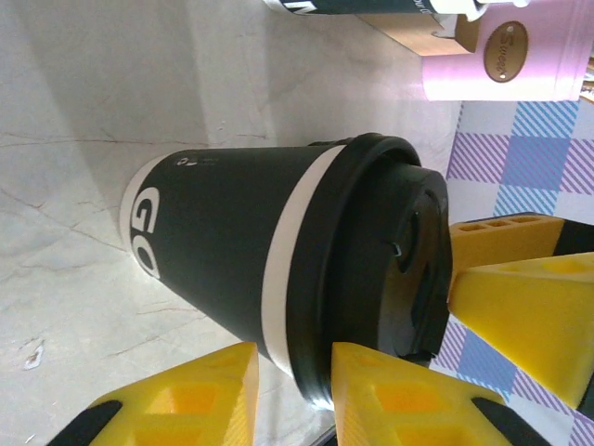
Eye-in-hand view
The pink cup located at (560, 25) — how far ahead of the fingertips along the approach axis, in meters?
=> The pink cup located at (560, 25): 0.325 m.
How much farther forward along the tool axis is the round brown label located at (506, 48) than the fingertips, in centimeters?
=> 34.5 cm forward.
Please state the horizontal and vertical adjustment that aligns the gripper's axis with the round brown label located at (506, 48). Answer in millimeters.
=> Go 222 mm to the right and 72 mm up.
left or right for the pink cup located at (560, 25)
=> right
